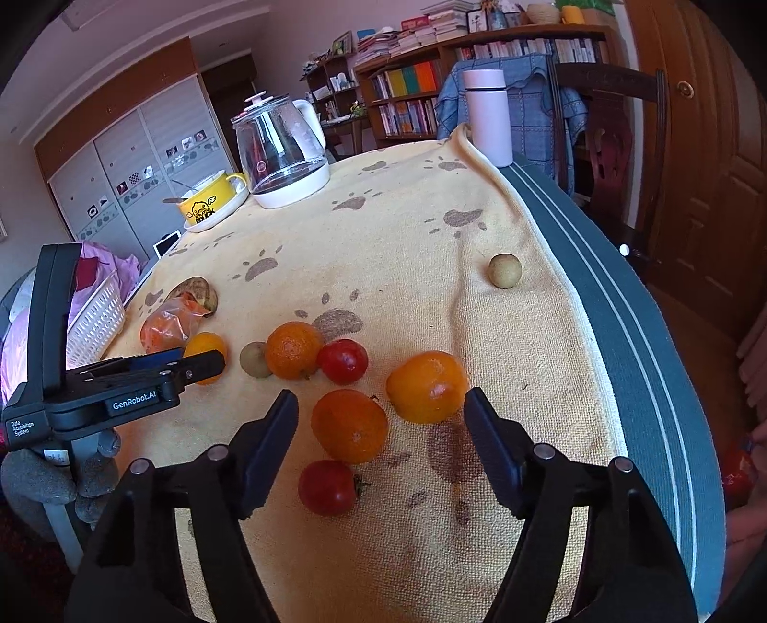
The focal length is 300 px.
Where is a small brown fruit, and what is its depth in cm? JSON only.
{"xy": [504, 271], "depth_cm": 19.2}
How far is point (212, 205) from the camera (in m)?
0.500
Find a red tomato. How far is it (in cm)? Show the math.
Pixel: (342, 360)
Endpoints: (324, 374), (363, 347)
Size in the image = √((363 - 324)² + (374 - 347)²) = 47 px
Real size ≈ 2.9 cm
Distance = focal length × real size / size in the image = 300 × 2.9 / 47 = 18.5 cm
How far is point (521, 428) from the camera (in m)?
0.081
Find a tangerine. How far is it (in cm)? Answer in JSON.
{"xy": [350, 424], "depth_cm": 12.9}
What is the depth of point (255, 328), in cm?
24.5
